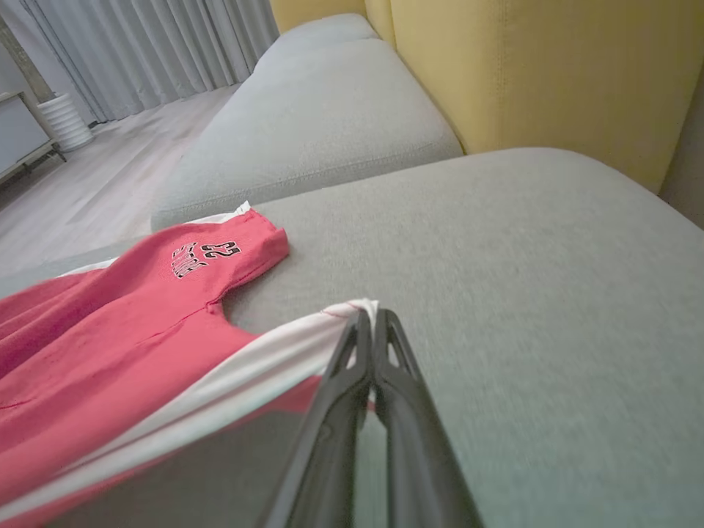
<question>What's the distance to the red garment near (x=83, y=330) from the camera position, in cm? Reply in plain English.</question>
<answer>The range from the camera to the red garment near (x=83, y=330) is 26.2cm.</answer>
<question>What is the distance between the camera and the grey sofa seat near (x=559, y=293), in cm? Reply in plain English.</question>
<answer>The distance from the camera to the grey sofa seat near (x=559, y=293) is 23.2cm.</answer>
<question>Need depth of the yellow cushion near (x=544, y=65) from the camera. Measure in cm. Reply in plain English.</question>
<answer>The distance from the camera to the yellow cushion near (x=544, y=65) is 46.0cm.</answer>
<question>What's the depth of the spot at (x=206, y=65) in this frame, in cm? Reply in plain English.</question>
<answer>From where the picture was taken, the spot at (x=206, y=65) is about 333.3cm away.</answer>
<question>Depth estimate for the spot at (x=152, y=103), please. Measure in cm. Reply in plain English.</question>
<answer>In this image, the depth of the spot at (x=152, y=103) is roughly 348.4cm.</answer>
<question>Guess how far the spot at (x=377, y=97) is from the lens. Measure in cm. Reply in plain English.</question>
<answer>The spot at (x=377, y=97) appears at a camera distance of 74.6cm.</answer>
